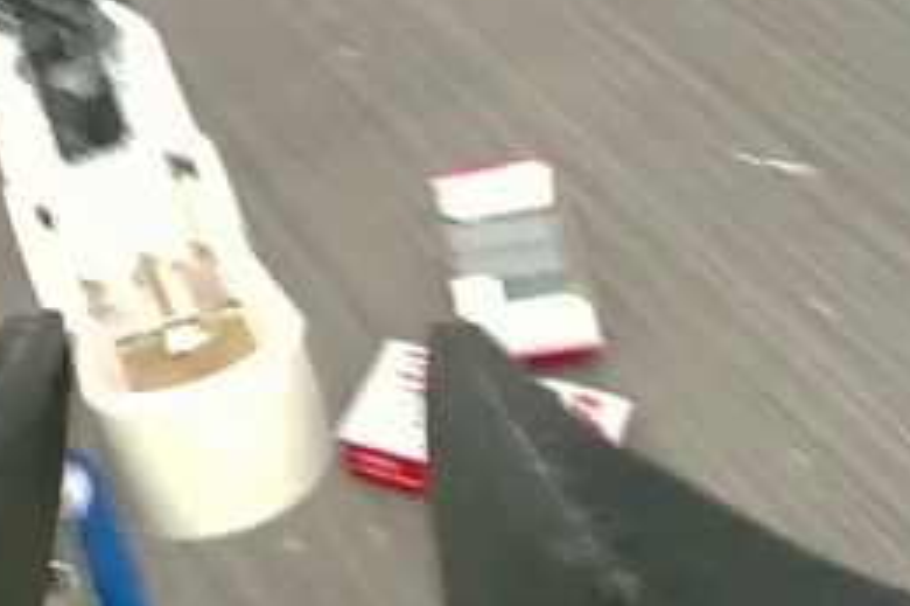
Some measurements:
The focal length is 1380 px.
<question>What distance is the red-and-white box at <512, 246> from the camera at in millimetres?</question>
<answer>The z-distance from the camera to the red-and-white box at <512, 246> is 425 millimetres.</answer>
<question>How wide is the red-and-white box at <512, 246> from the gripper's point of view in millimetres?</question>
<answer>The true width of the red-and-white box at <512, 246> is 40 millimetres.</answer>
